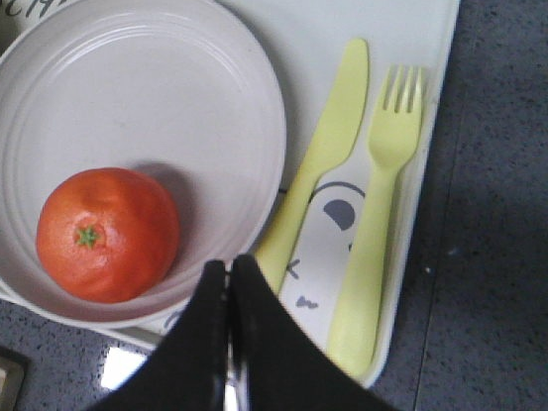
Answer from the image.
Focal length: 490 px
Would shoving the orange at (108,228) rightward bring it closer to the middle of the picture?
Yes.
Is the orange at (108,228) closer to the image's right edge than to its left edge?
No.
